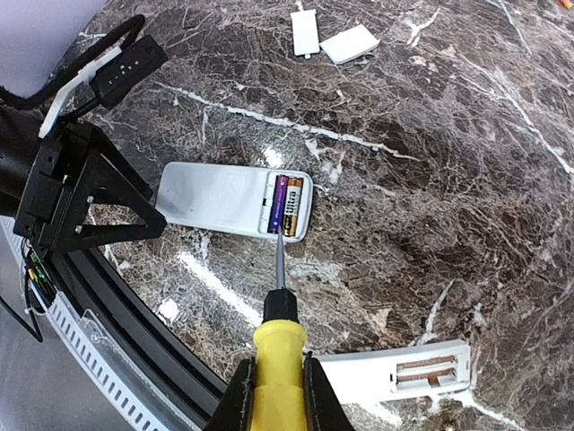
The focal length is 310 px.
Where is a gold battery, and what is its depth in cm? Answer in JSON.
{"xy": [296, 183], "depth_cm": 22.8}
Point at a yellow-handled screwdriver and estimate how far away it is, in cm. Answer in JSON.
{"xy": [280, 338], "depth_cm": 9.5}
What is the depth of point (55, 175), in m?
0.152
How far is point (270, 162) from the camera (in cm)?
25.4
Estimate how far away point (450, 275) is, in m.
0.205
